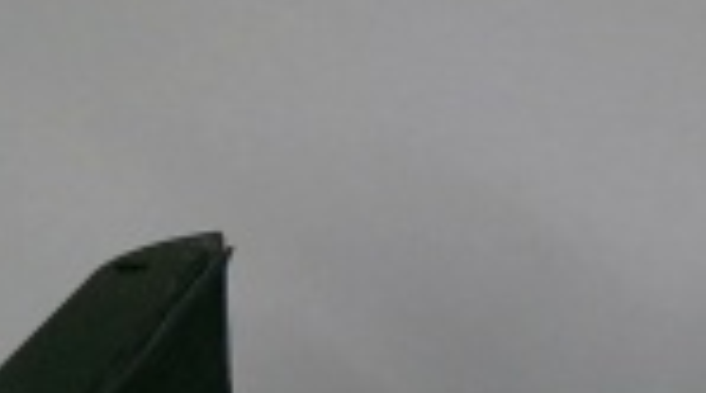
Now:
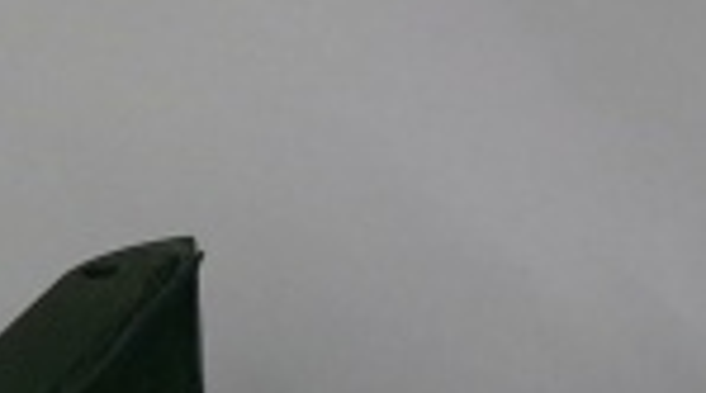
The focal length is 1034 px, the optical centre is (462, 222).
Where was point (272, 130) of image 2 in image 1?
[257, 83]
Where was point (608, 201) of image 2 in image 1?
[610, 107]
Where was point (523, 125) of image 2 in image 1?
[515, 44]
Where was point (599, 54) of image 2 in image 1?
out of view
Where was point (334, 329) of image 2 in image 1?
[330, 267]
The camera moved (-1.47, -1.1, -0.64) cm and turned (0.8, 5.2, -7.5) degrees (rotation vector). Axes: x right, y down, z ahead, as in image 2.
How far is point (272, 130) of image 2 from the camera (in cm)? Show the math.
In image 1: (257, 83)
Lens distortion: small
Corrected for the turn = (257, 83) rotated by (-0.8, -5.2, 7.5) degrees = (178, 63)
Disparity in x = 178 - 272 = -94 px
Pixels from centre = 178 - 462 = -284 px
Depth = (focal length * move right - pixels from centre * move ahead) / disparity = (1034 * (-1.47) - (-284) * (-0.64)) / (-94) = (-1519.98 - 181.76) / (-94) = -1701.74 / (-94) = 18.1 cm
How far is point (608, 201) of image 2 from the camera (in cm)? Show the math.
In image 1: (610, 107)
Lens distortion: small
Corrected for the turn = (610, 107) rotated by (-0.8, -5.2, 7.5) degrees = (528, 137)
Disparity in x = 528 - 608 = -80 px
Pixels from centre = 528 - 462 = 66 px
Depth = (focal length * move right - pixels from centre * move ahead) / disparity = (1034 * (-1.47) - 66 * (-0.64)) / (-80) = (-1519.98 - (-42.24)) / (-80) = -1477.74 / (-80) = 18.5 cm
